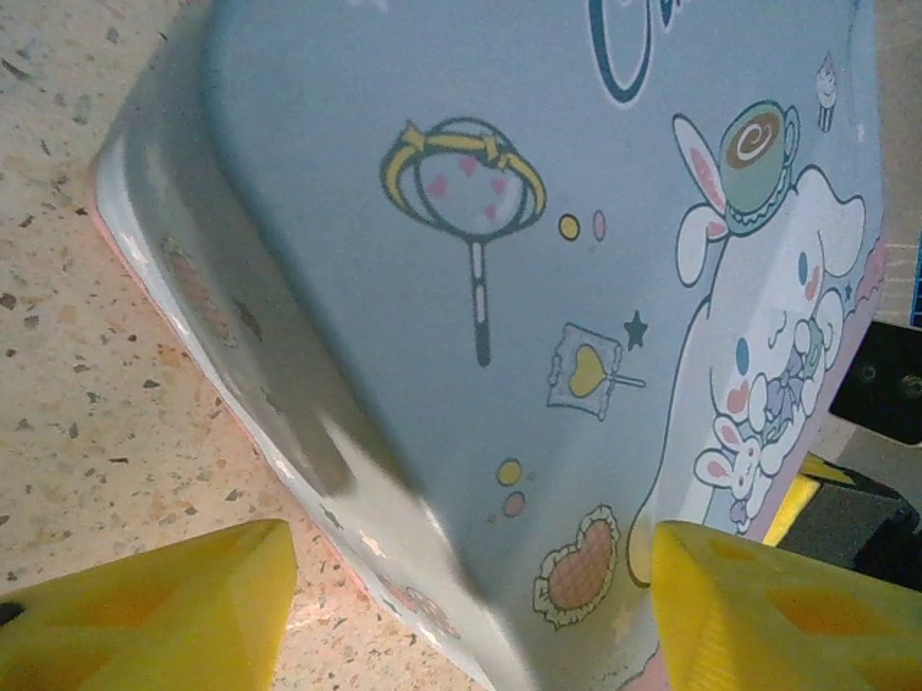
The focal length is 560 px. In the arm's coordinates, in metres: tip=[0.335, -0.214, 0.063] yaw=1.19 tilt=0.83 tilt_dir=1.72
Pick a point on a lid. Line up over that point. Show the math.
Lid: pixel (503, 288)
Going straight down, the gripper lands at: (468, 550)
Offset right in the image ≈ -0.015 m, ignoring height (the point only appears right of the landing spot because of the viewpoint)
Offset up in the image ≈ 0.043 m
Image right, in the arm's axes = (cos(yaw), sin(yaw)) = (cos(1.19), sin(1.19)) = (0.372, 0.928)
Image up, in the arm's axes = (-sin(yaw), cos(yaw)) = (-0.928, 0.372)
Move = offset right × image right + offset up × image up = -0.015 × (0.372, 0.928) + 0.043 × (-0.928, 0.372) = (-0.045, 0.002) m
New position = tip + move = (0.335, -0.214) + (-0.045, 0.002) = (0.290, -0.212) m
Distance to move = √((-0.045)² + 0.002²) = 0.045 m
Lined up before the move (within 0.02 m)? 0.045 ≥ 0.02, so no
